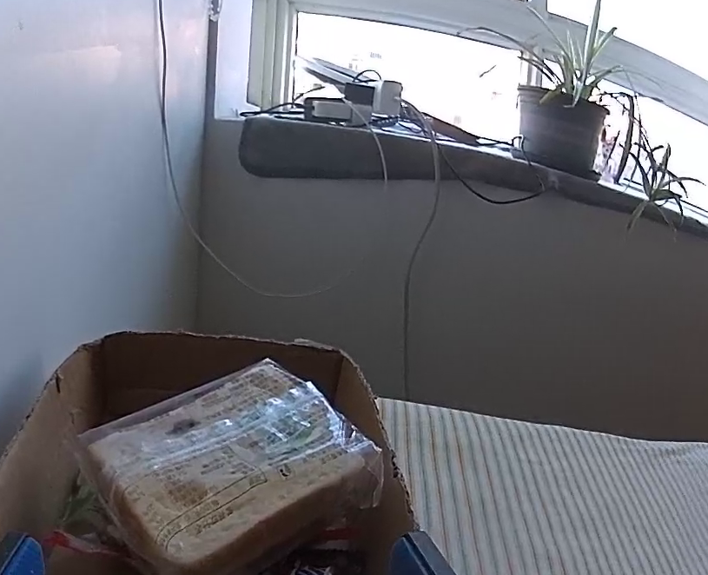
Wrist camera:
Prompt: Let me know the depth of the bagged bread at column 228, row 479. In inches, please.
Response: 8.0 inches

Prompt: What's the z-distance of the spot at pixel column 242, row 259 from the camera (inches)?
Response: 28.5 inches

Prompt: Next, the distance between the cardboard box at column 19, row 479 and the bagged bread at column 228, row 479. In inches, please.
Response: 3.7 inches

Prompt: How far does the camera sit from the cardboard box at column 19, row 479 (inches)?
Response: 7.4 inches

Prompt: What's the depth to the spot at pixel column 429, row 304 (inches)?
Response: 29.3 inches

Prompt: How far is the spot at pixel column 366, row 116 from where the picture was taken (inches)?
Response: 30.0 inches

Prompt: Now find how far the spot at pixel column 435, row 476 is from the spot at pixel column 596, row 463. In inches, please.
Response: 5.9 inches

